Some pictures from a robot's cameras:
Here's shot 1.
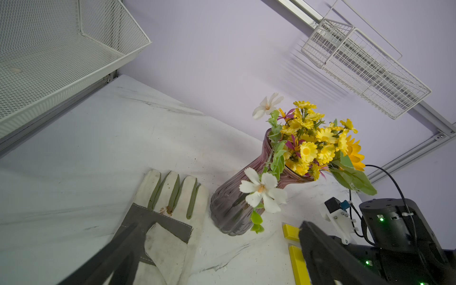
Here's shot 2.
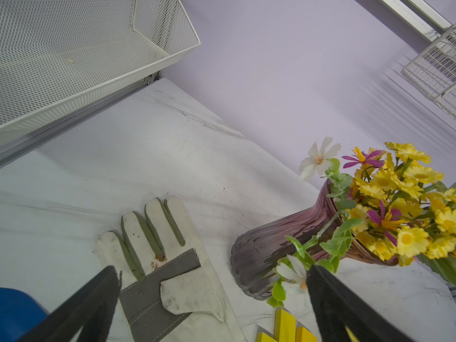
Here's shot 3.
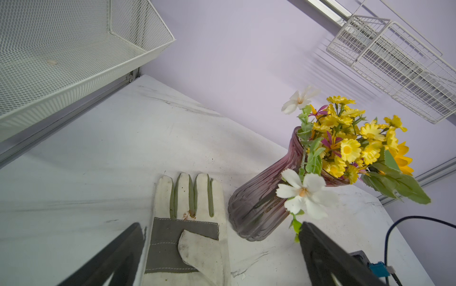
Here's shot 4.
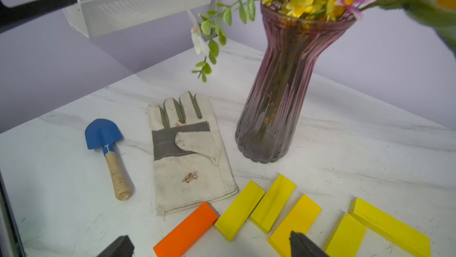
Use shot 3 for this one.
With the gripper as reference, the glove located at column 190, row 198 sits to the left.
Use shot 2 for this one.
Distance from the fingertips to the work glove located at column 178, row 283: 22.3 centimeters.
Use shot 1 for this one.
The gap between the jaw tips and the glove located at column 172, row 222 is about 25.0 centimeters.
